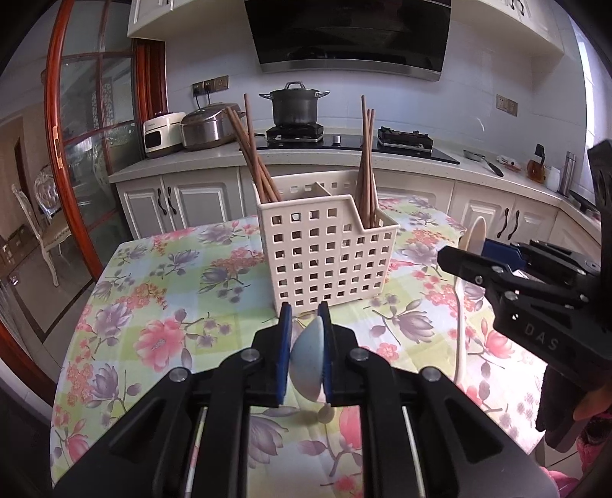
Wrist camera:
**how far is the surface at [320, 367] from the surface at [375, 165] in real life
Report lengths in millimetres.**
~686 mm

**Check whether the surface at [310, 431] lies at a greater depth than the surface at [375, 165]. Write 1 for yes and 0 for no.**
0

**please estimate depth for the surface at [157, 359]
Report lengths in millimetres.**
The camera is 218 mm from the surface at [157, 359].

**Estimate the camera's range to the surface at [352, 82]. Report lengths in millimetres.**
Close to 979 mm.

**Depth estimate for the surface at [215, 240], please. Report lengths in millimetres.**
That's 436 mm.

